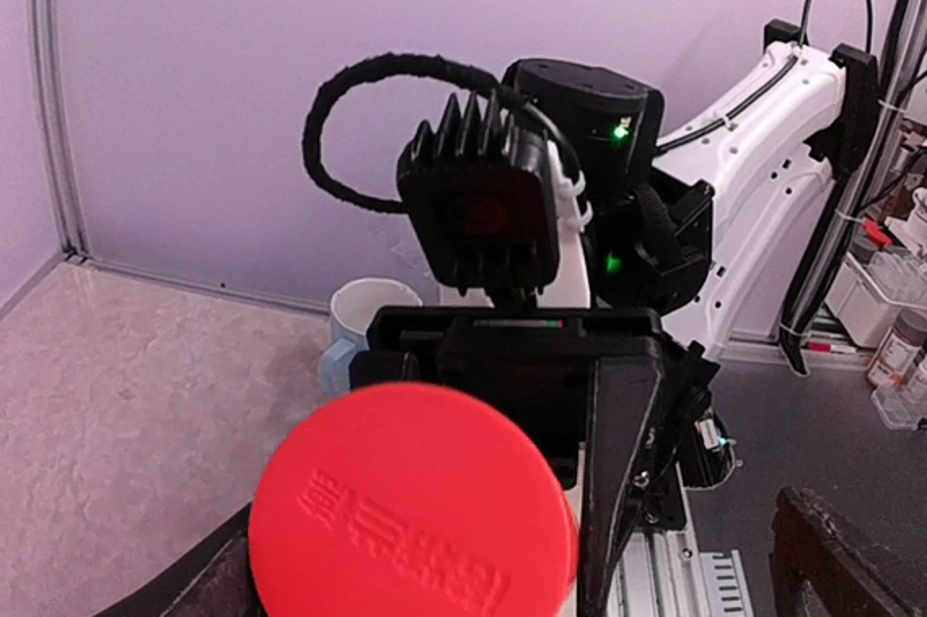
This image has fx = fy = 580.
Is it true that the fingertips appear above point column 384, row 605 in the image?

Yes.

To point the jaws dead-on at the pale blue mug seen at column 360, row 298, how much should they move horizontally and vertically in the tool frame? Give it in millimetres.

To center the pale blue mug seen at column 360, row 298 on the tool axis, the gripper moves 147 millimetres to the left and 176 millimetres down.

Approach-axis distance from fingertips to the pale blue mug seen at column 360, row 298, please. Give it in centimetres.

It's 37.6 centimetres.

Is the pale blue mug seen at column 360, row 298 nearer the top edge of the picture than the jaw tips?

Yes.

